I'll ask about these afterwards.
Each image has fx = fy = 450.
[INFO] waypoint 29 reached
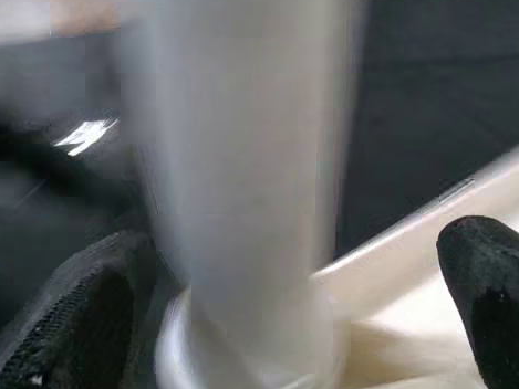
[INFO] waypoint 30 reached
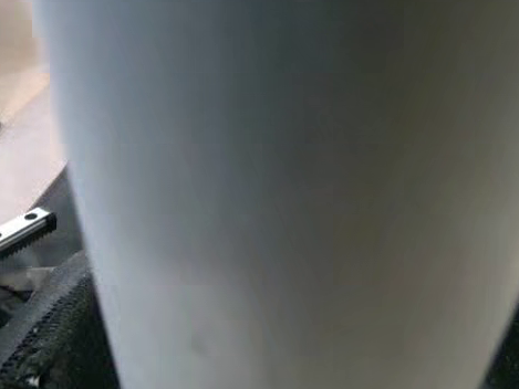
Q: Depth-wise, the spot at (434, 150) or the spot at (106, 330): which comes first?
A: The spot at (434, 150).
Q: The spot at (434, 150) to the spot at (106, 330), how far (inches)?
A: 2.3 inches.
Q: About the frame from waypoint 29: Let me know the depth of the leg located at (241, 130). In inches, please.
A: 2.9 inches.
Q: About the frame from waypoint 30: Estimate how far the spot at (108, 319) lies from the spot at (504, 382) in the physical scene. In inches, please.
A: 2.6 inches.
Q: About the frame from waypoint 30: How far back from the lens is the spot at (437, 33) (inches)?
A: 1.7 inches.
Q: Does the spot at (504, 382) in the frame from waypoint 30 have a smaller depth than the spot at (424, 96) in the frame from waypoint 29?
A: Yes.
